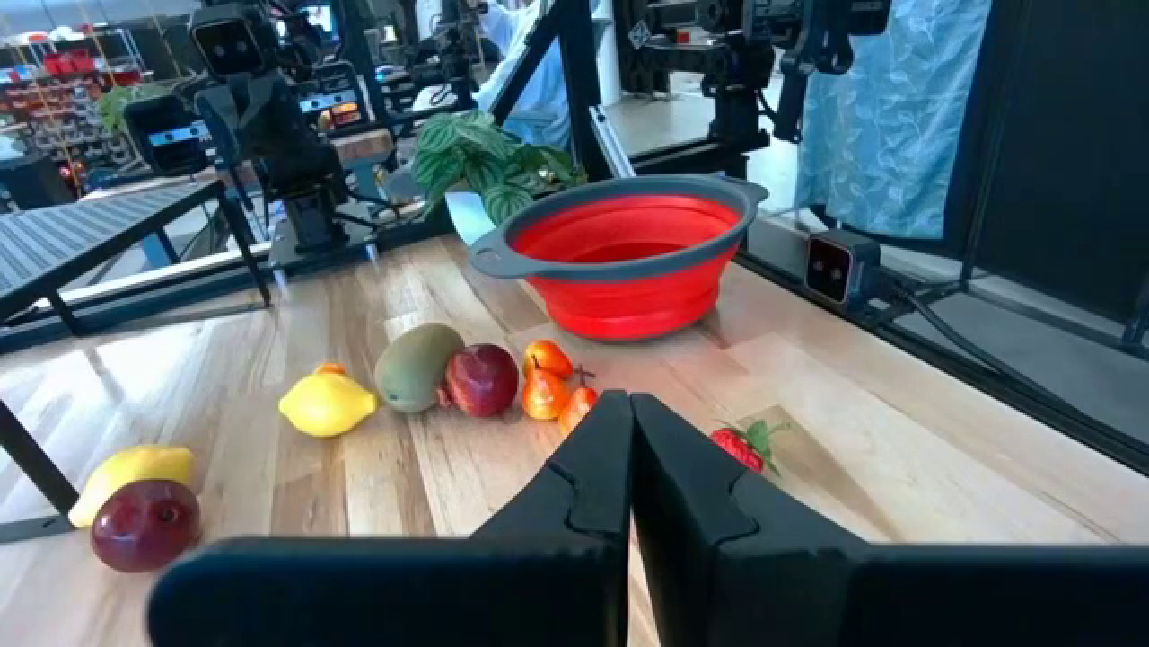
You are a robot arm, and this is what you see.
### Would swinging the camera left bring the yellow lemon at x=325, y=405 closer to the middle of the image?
Yes.

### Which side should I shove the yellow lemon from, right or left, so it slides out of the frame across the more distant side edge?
Left.

